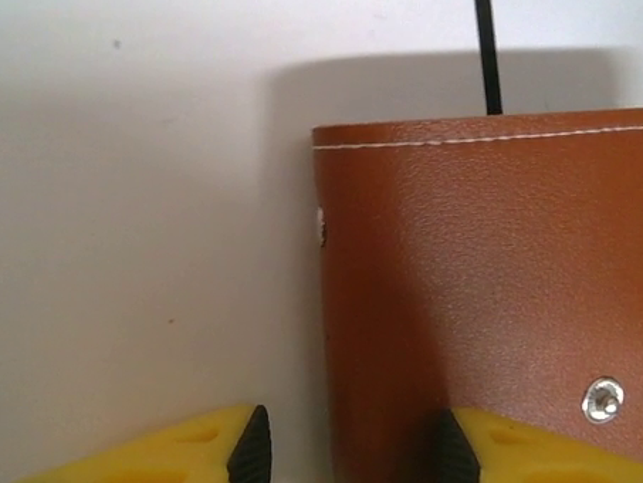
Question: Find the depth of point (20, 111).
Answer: approximately 7.7 centimetres

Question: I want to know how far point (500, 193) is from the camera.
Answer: approximately 8.6 centimetres

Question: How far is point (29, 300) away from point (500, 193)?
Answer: approximately 7.1 centimetres

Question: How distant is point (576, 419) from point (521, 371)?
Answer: approximately 1.6 centimetres

